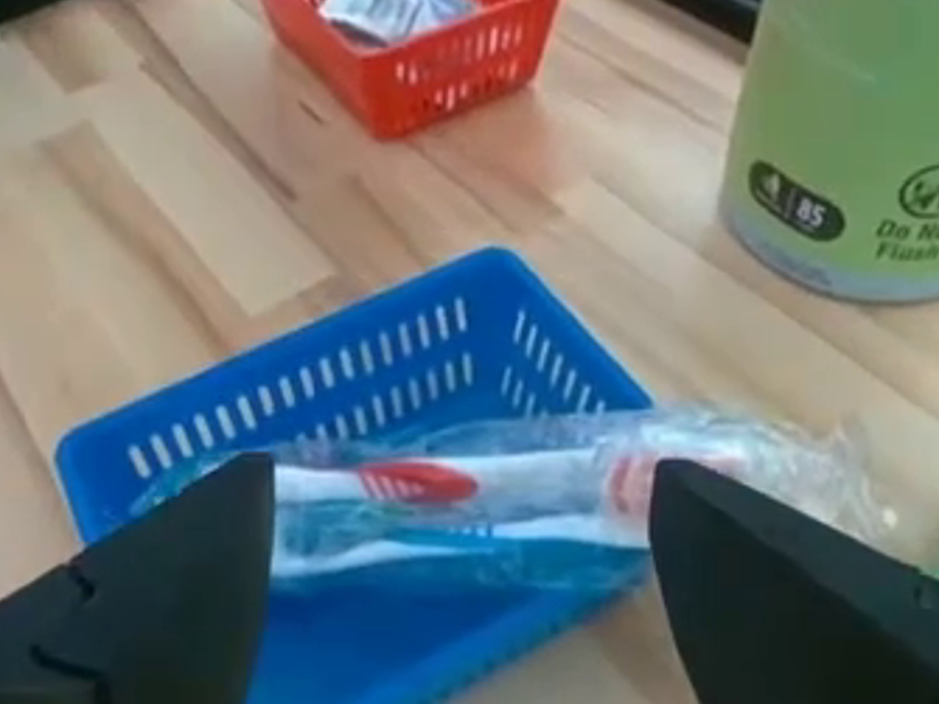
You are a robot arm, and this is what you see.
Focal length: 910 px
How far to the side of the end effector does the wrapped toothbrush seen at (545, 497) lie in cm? 2.5 centimeters to the right
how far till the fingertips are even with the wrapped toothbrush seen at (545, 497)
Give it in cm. 9.5 centimeters
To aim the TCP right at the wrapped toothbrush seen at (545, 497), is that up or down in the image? Down
